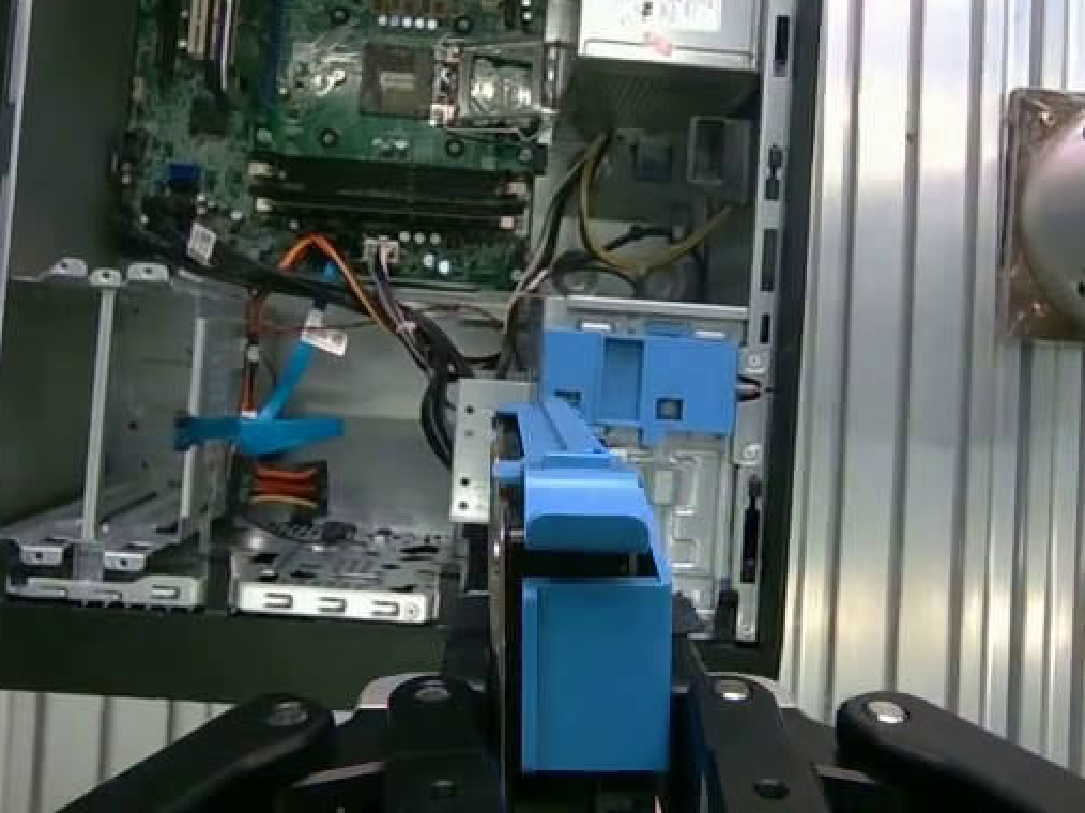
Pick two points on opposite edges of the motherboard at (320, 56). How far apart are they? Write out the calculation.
True size ~ 24.8 cm
Opposite edges: (137, 33), (548, 86)
Size in the image = sqrt((548 - 137)**2 + (86 - 33)**2) = 414 px
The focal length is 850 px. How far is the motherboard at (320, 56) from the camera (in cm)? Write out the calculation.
Depth = focal length * true size / size in the image = 850 * 24.8 / 414 = 50.9 cm
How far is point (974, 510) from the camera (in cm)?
53.0
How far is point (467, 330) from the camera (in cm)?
51.1
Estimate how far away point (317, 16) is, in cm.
50.9
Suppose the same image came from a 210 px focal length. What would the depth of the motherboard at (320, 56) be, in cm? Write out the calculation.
Depth = focal length * true size / size in the image = 210 * 24.8 / 414 = 12.6 cm
